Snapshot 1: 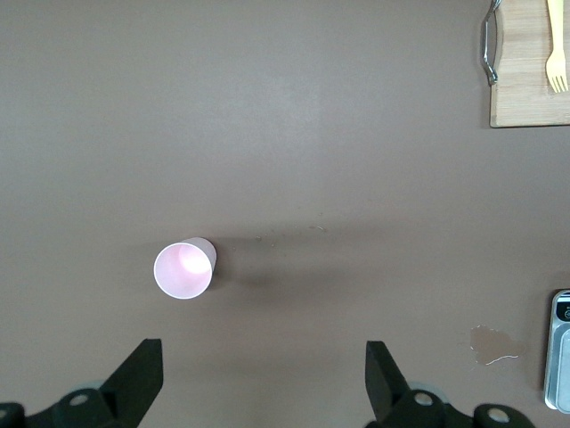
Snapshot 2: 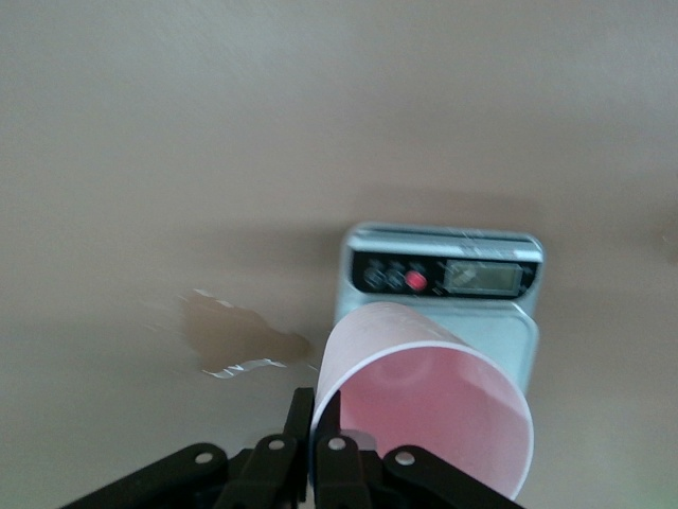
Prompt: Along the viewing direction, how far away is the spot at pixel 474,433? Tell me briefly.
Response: Depth: 7.0 inches.

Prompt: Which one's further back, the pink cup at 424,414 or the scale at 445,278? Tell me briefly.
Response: The more distant is the scale.

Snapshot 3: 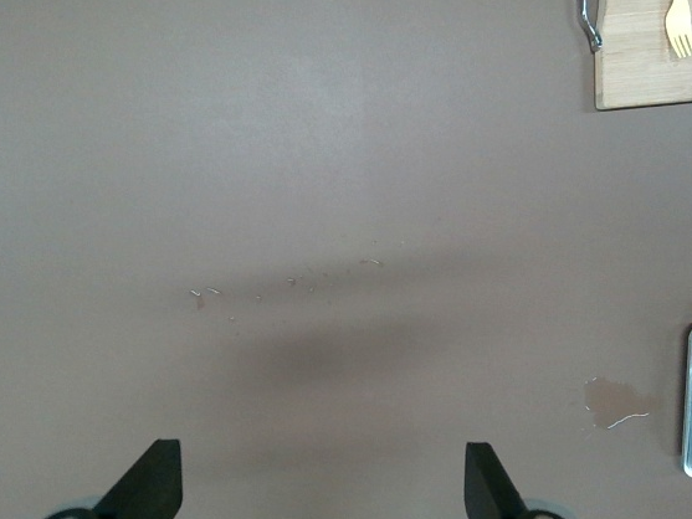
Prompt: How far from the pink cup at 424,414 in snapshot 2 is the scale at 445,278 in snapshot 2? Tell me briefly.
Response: Best guess: 4.5 inches.

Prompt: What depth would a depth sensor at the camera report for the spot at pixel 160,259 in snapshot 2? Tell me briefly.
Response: It's roughly 11.5 inches from the lens.

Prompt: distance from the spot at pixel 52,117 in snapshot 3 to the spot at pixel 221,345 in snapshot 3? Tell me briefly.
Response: About 11.7 inches apart.

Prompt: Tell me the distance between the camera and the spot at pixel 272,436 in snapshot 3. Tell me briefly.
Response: About 22.5 inches.

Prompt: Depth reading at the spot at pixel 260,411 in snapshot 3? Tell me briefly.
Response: That's 22.3 inches.

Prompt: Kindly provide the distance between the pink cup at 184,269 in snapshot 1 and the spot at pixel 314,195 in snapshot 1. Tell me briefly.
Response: Approximately 9.0 inches.

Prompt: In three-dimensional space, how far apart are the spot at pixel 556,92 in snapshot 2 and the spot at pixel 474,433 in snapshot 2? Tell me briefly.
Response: My estimate is 9.4 inches.

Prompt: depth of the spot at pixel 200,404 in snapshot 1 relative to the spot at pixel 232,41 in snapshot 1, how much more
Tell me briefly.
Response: 3.5 inches, approximately.

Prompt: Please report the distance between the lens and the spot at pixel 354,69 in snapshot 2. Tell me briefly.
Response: Its depth is about 10.5 inches.

